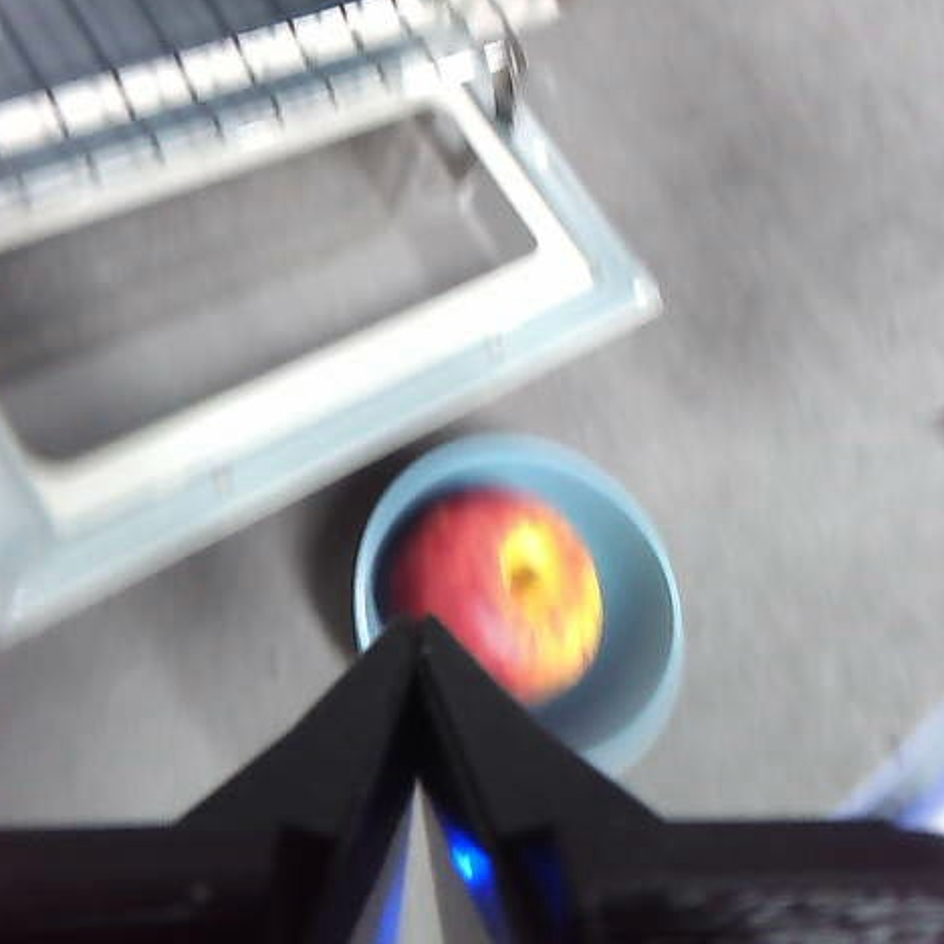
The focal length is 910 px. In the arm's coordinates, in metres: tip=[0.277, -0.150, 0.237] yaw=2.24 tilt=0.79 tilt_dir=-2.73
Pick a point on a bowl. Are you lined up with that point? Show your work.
Bowl: pixel (616, 706)
Going straight down, the gripper lands at: (263, 788)
Gap right in the image ≈ 0.117 m
Gap up in the image ≈ 0.026 m
Image right, in the arm's axes = (cos(yaw), sin(yaw)) = (cos(2.24), sin(2.24)) = (-0.620, 0.784)
Image up, in the arm's axes = (-sin(yaw), cos(yaw)) = (-0.784, -0.620)
Move = gap right * image right + gap up * image up = 0.117 * (-0.620, 0.784) + 0.026 * (-0.784, -0.620) = (-0.093, 0.076) m
Goal = tip + move = (0.277, -0.150) + (-0.093, 0.076) = (0.184, -0.074) m
Distance to move = sqrt((-0.093)^2 + 0.076^2) = 0.120 m
Lined up (within 0.02 m)? 0.120 >= 0.02, so no
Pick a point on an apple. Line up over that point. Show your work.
Apple: pixel (491, 561)
Going straight down, the gripper lands at: (263, 788)
Gap right in the image ≈ 0.065 m
Gap up in the image ≈ 0.068 m
Image right, in the arm's axes = (cos(yaw), sin(yaw)) = (cos(2.24), sin(2.24)) = (-0.620, 0.784)
Image up, in the arm's axes = (-sin(yaw), cos(yaw)) = (-0.784, -0.620)
Move = gap right * image right + gap up * image up = 0.065 * (-0.620, 0.784) + 0.068 * (-0.784, -0.620) = (-0.094, 0.009) m
Goal = tip + move = (0.277, -0.150) + (-0.094, 0.009) = (0.183, -0.141) m
Distance to move = sqrt((-0.094)^2 + 0.009^2) = 0.094 m
Lined up to begin with (within 0.02 m)? 0.094 >= 0.02, so no
